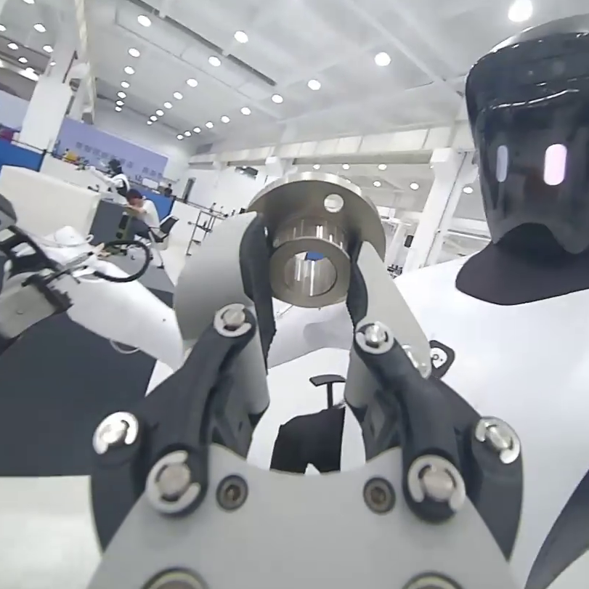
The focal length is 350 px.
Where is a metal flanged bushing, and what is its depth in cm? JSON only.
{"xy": [315, 216], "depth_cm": 12.7}
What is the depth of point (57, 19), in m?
6.491
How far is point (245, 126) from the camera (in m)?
9.095
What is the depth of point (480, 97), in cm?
34.6
